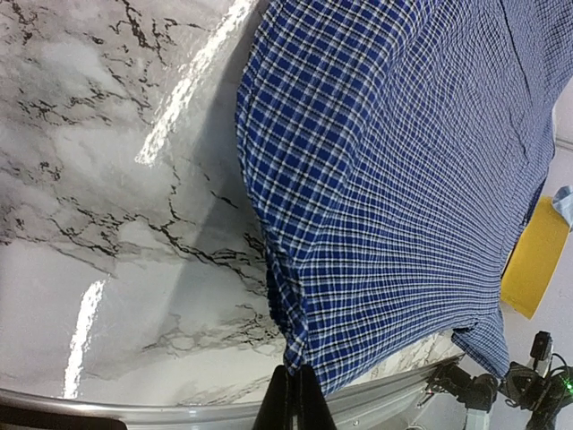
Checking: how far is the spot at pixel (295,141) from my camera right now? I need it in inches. 3.9
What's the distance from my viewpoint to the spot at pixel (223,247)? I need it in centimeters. 12.3
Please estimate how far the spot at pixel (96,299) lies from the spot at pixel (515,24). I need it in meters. 0.403
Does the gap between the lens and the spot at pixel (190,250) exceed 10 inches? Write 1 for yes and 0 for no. 0
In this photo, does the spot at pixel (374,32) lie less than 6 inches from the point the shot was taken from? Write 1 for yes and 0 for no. 1
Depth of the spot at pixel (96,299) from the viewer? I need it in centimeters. 9.6
